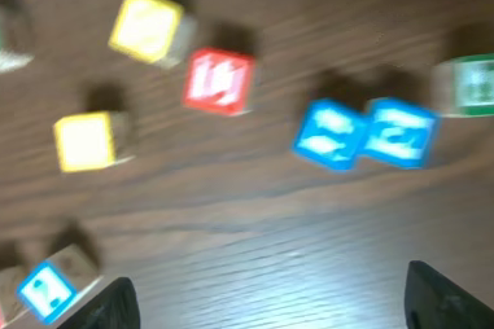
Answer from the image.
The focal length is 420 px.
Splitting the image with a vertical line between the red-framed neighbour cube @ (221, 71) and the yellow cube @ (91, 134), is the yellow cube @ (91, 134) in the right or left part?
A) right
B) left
B) left
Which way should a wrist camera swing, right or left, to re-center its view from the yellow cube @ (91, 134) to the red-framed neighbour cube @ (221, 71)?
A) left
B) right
B) right
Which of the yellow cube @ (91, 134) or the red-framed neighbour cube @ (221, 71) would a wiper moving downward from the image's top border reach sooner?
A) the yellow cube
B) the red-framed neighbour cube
B) the red-framed neighbour cube
